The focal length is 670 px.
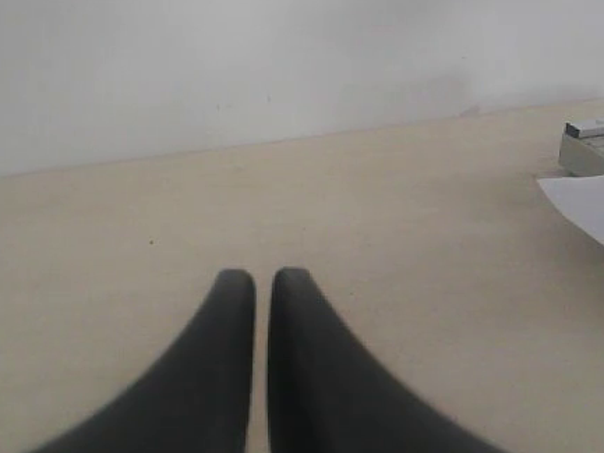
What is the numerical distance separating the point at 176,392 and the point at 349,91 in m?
0.644

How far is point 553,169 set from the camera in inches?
24.82

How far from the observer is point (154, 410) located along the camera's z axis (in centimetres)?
7.1

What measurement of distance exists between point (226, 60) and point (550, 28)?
0.346 m

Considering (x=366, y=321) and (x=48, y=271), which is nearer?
(x=366, y=321)

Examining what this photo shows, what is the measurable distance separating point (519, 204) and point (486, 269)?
0.106 meters

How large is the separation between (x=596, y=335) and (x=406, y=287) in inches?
4.72

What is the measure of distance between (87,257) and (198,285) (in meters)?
0.104

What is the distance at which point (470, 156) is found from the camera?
0.659m

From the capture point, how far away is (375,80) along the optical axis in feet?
2.286

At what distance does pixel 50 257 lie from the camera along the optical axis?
53.5 cm

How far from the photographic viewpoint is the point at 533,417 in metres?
0.386

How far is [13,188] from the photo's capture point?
0.633m

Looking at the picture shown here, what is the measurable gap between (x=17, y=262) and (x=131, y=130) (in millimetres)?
189

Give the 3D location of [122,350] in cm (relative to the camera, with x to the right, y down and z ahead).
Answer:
(-11.7, 8.0, 44.1)

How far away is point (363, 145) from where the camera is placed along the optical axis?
691 mm

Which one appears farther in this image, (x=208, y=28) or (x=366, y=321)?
(x=208, y=28)

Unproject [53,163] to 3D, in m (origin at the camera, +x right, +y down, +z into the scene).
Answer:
(-0.249, -0.062, 0.660)

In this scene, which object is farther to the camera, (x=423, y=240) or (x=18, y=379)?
(x=423, y=240)

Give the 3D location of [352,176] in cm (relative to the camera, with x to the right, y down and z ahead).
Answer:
(4.7, -4.7, 63.4)

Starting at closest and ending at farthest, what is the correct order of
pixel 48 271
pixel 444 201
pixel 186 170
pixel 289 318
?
1. pixel 289 318
2. pixel 48 271
3. pixel 444 201
4. pixel 186 170

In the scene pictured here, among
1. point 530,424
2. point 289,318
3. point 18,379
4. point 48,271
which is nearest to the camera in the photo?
point 289,318

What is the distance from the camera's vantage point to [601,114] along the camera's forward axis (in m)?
0.734
